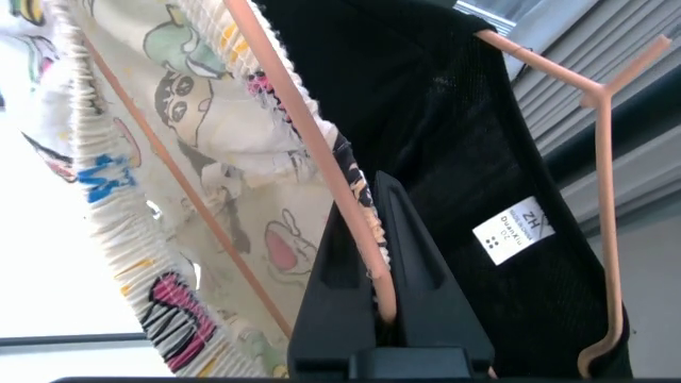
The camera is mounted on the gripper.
Question: What is the distance between the camera and pixel column 655, row 269?
[1] 1142 mm
[2] 1871 mm
[3] 3064 mm
[4] 697 mm
Answer: [1]

Question: What is the distance between the camera and pixel column 80, row 249?
[1] 1940 mm
[2] 936 mm
Answer: [2]

Question: What is the distance between the camera and pixel column 548, row 120?
[1] 982 mm
[2] 1756 mm
Answer: [1]

